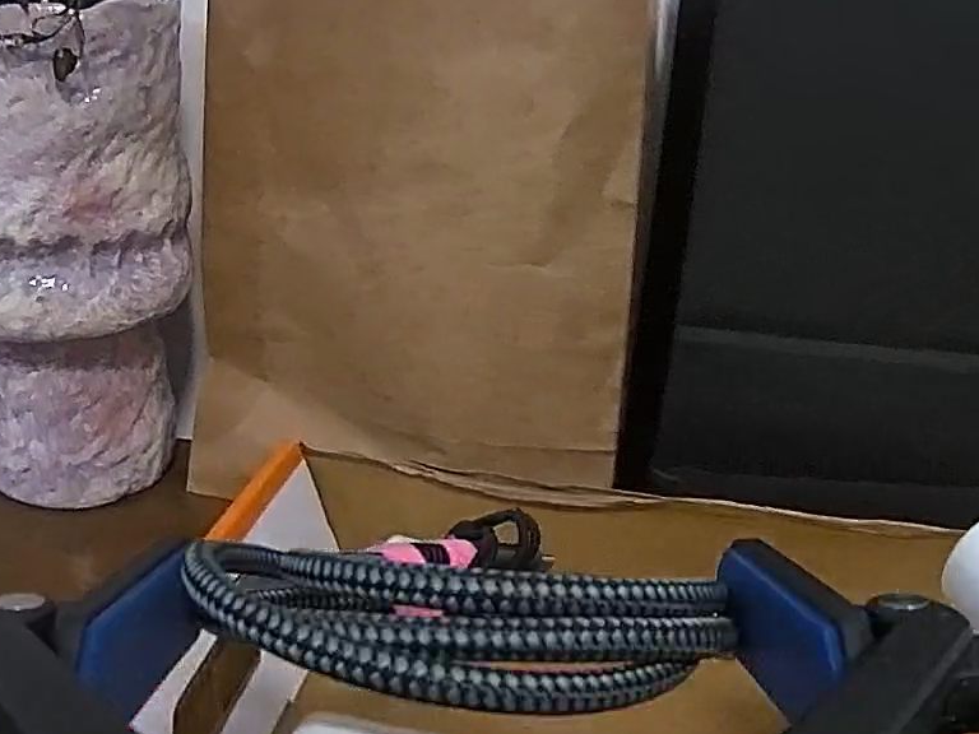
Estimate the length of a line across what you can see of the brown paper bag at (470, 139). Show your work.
Actual span ≈ 20.3 cm
Endpoints: (206, 129), (639, 146)
Apparent span = sqrt((639 - 206)^2 + (146 - 129)^2) = 433 px
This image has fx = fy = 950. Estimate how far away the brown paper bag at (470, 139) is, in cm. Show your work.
Depth = focal length * actual span / apparent span = 950 * 20.3 / 433 = 44.5 cm
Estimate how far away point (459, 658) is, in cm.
11.6
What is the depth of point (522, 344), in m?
0.422
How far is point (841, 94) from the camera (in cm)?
34.5
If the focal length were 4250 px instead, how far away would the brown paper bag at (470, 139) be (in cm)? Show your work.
Depth = focal length * actual span / apparent span = 4250 * 20.3 / 433 = 199.2 cm
